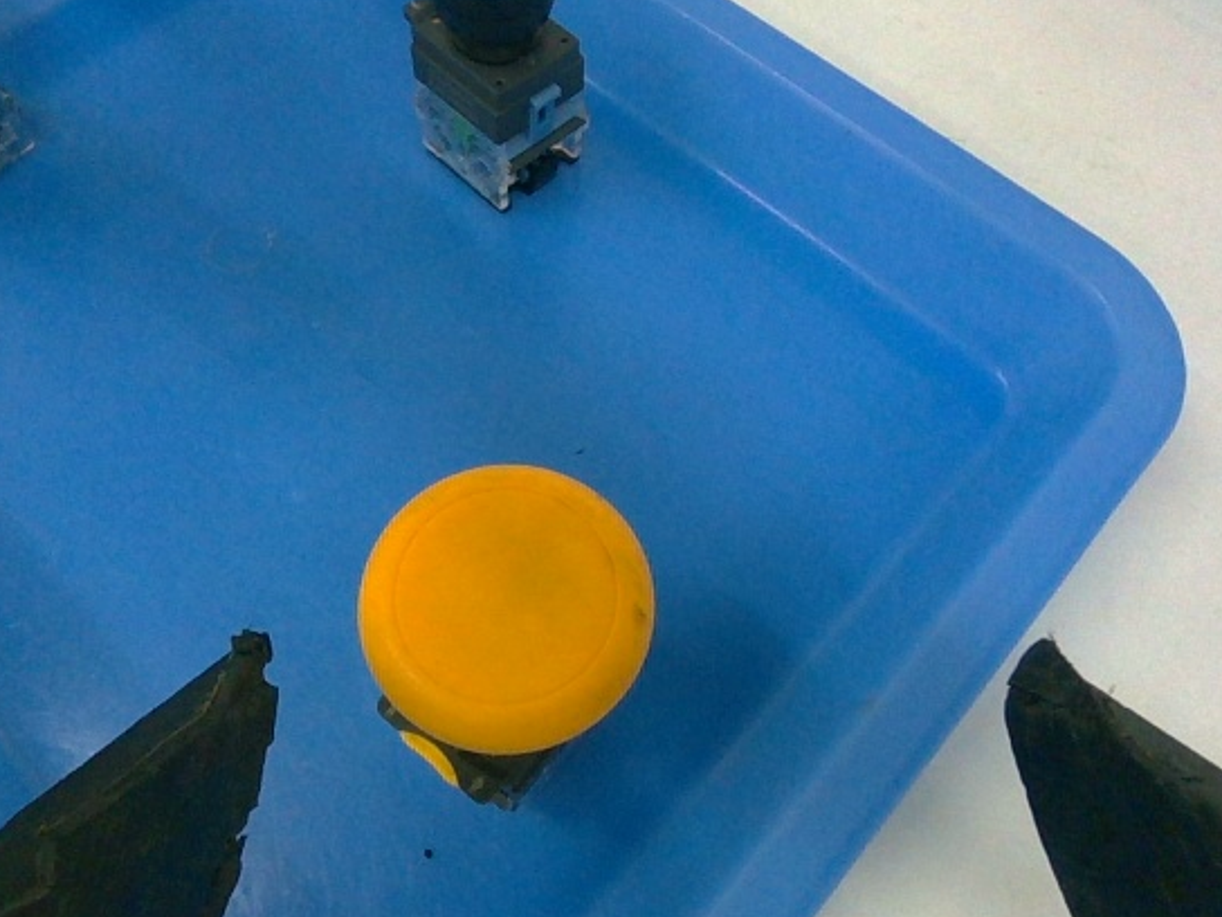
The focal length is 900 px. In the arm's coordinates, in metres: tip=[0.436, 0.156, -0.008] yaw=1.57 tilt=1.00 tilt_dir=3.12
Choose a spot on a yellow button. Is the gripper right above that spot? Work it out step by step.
Yellow button: pixel (504, 607)
Spot straight below the gripper: (626, 697)
Error right in the image ≈ -0.015 m
Error up in the image ≈ 0.011 m
Image right, in the arm's axes = (cos(yaw), sin(yaw)) = (cos(1.57), sin(1.57)) = (0.001, 1.000)
Image up, in the arm's axes = (-sin(yaw), cos(yaw)) = (-1.000, 0.001)
Move = error right × image right + error up × image up = -0.015 × (0.001, 1.000) + 0.011 × (-1.000, 0.001) = (-0.011, -0.015) m
Target = tip + move = (0.436, 0.156) + (-0.011, -0.015) = (0.425, 0.141) m
Length of the move = √((-0.011)² + (-0.015)²) = 0.019 m
Lined up (within 0.02 m)? 0.019 < 0.02, so yes
